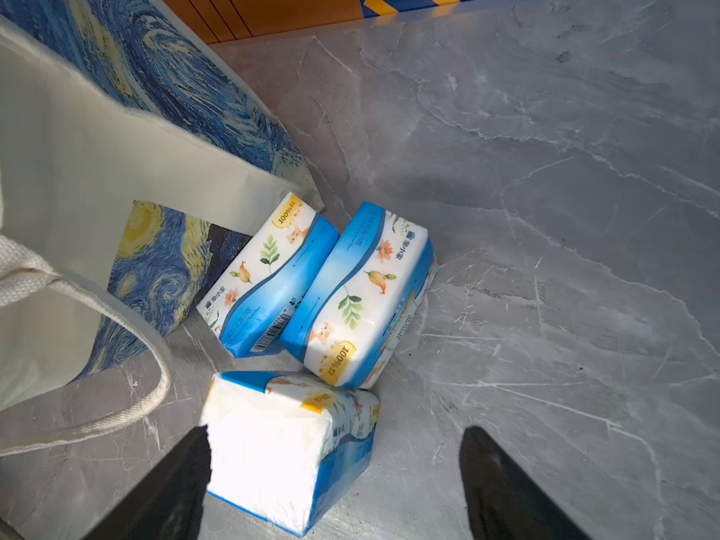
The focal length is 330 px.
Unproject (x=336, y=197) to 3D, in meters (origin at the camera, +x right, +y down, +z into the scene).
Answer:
(-0.030, -0.082, 0.389)

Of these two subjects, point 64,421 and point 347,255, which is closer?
point 347,255

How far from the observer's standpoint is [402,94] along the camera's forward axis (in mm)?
403

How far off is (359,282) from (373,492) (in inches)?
7.03

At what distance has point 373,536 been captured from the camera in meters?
0.288

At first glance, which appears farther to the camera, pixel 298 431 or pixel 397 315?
pixel 397 315

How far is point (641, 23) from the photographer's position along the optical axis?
0.344 meters

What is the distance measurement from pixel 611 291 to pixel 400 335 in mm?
179

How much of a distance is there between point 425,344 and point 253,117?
0.283m

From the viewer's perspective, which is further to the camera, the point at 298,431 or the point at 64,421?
the point at 64,421

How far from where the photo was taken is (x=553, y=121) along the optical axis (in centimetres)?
34.2

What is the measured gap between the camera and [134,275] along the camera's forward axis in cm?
24.4

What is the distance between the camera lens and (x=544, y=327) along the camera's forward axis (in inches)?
11.65

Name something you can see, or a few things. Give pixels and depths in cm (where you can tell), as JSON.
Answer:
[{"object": "canvas bag", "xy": [56, 175]}, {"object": "table", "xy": [585, 227], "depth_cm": 30.8}]

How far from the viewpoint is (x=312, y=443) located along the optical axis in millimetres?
193

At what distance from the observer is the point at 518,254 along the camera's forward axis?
1.041ft

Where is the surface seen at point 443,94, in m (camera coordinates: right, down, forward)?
(0.097, -0.193, 0.386)

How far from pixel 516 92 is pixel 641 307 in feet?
0.754
